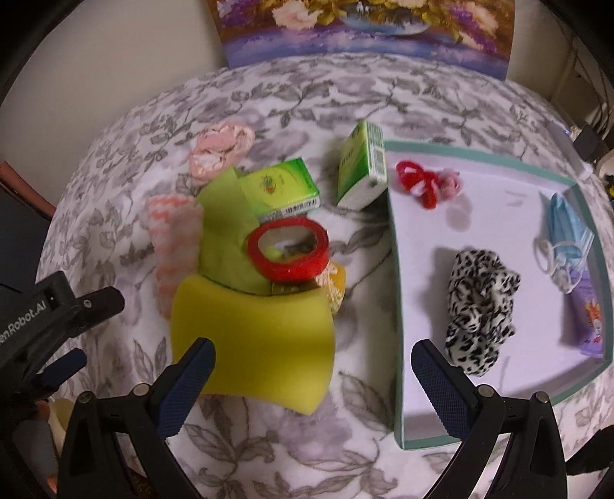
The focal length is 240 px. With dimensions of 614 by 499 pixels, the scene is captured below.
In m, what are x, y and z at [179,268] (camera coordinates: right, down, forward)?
(-0.100, -0.002, 0.159)

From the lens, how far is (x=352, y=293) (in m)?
0.168

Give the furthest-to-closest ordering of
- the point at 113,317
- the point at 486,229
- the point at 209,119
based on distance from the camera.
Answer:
the point at 209,119, the point at 113,317, the point at 486,229

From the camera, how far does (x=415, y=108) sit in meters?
0.222

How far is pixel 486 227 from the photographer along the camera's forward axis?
0.165 metres

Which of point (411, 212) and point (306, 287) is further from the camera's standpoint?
point (411, 212)

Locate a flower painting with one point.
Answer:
(365, 27)

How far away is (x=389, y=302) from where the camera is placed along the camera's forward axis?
162 mm

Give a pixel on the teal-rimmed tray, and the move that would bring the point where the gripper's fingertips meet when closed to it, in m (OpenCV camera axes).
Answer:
[423,281], offset (0.082, -0.028, 0.031)

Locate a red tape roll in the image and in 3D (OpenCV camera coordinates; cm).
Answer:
(288, 250), at (-1.8, -1.6, 18.5)

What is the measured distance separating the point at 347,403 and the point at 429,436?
71 millimetres

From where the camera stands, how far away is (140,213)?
0.744 ft

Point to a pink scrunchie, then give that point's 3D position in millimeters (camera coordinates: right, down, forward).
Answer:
[218, 147], at (-93, -122, 200)

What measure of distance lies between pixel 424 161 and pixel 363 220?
0.088 metres

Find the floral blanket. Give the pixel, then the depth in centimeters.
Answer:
(268,100), 23.8 centimeters

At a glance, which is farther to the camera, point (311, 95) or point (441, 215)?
point (311, 95)

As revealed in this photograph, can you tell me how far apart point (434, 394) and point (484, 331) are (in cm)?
6.7

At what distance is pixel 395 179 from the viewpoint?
0.620ft

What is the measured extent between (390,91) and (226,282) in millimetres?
309

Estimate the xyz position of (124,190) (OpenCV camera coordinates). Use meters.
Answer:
(-0.253, -0.109, 0.231)

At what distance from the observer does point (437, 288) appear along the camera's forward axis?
158mm

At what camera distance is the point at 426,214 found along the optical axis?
0.577 feet

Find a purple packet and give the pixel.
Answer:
(587, 311)
